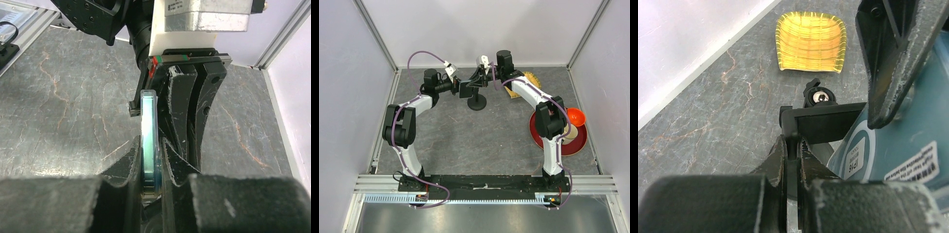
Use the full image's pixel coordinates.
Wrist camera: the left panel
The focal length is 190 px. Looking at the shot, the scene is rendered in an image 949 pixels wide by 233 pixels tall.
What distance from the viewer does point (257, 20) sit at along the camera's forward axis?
568 millimetres

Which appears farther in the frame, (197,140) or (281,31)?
(281,31)

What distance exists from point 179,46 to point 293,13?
585 millimetres

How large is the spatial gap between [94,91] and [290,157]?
19.44 inches

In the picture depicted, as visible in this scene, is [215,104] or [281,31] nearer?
[215,104]

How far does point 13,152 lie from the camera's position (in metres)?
0.354

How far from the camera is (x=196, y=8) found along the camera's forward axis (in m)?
0.099

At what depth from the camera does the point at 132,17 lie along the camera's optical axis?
21.7 centimetres

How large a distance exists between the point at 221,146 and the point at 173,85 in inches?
12.80

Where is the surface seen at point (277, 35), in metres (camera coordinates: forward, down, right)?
(0.589, -0.256, 0.384)

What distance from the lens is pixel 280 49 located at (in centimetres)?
60.0

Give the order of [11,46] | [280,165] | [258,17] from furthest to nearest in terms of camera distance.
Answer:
[258,17] → [11,46] → [280,165]

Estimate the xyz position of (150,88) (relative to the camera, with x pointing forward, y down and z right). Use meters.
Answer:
(0.165, -0.025, -0.003)

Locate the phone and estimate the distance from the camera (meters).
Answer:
(148,131), 0.119 meters

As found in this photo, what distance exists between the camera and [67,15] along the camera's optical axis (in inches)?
8.47

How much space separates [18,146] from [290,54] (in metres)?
0.731

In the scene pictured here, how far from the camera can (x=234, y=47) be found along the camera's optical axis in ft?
2.128

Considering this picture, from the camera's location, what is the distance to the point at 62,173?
0.345m
